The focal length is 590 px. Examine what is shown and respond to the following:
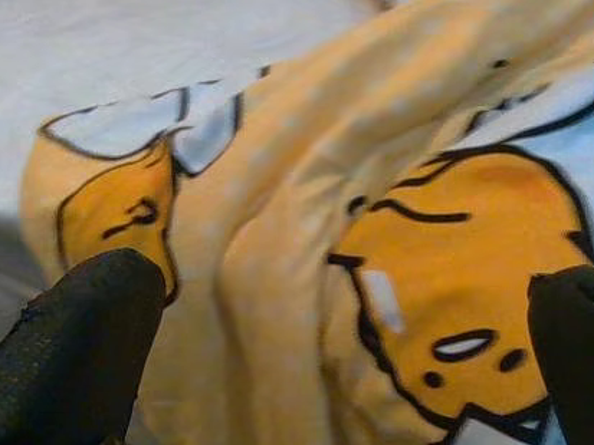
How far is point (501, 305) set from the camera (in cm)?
24.0

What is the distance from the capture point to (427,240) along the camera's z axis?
0.28 metres

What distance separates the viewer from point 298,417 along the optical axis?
30.3 centimetres

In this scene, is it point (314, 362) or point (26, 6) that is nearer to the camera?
point (314, 362)

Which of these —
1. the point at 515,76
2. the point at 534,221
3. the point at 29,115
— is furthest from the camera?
the point at 29,115

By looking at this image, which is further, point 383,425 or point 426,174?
point 426,174

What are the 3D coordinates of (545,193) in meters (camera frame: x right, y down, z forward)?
(0.113, -0.013, 0.267)

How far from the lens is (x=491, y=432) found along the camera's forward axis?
0.733 ft

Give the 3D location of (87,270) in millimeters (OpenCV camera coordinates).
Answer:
(-32, 7, 89)

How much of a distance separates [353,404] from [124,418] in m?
0.22

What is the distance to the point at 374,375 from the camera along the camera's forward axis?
0.28 metres

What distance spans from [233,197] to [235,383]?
0.11 m

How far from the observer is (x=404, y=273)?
0.28m

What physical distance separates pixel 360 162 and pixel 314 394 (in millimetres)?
128

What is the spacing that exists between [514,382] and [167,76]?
18.02 inches

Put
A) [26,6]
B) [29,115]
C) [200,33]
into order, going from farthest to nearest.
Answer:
[26,6], [200,33], [29,115]

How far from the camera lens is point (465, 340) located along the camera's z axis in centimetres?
24.3

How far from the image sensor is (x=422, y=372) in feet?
0.84

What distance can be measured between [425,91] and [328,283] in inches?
5.09

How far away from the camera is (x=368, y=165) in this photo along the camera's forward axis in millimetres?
329

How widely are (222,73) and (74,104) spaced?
147 mm

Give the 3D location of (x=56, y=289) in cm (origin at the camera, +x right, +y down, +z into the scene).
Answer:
(-3.4, 1.0, 8.3)
